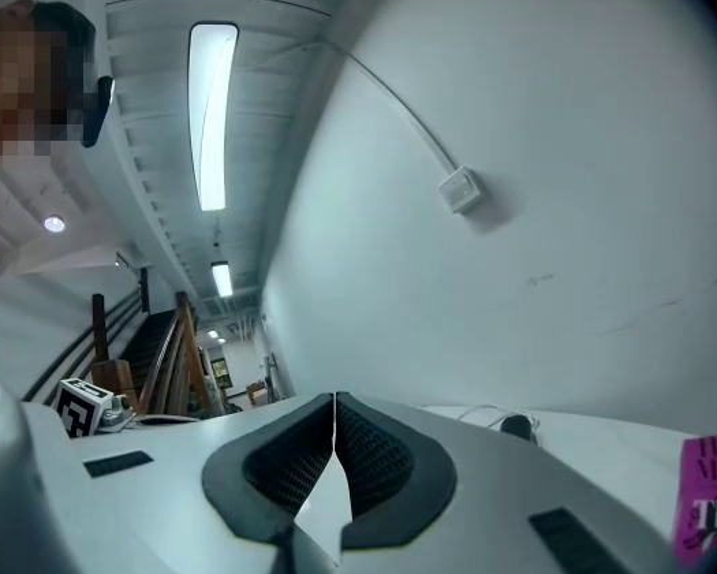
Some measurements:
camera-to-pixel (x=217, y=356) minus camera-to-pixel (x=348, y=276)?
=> 2.99 m.
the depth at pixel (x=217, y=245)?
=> 2.17 m.
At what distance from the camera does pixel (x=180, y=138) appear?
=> 0.91 m.
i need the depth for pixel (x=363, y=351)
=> 1.04 m.
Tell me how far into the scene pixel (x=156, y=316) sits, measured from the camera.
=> 3.20 m.
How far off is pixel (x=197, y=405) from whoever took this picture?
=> 1.95 m.
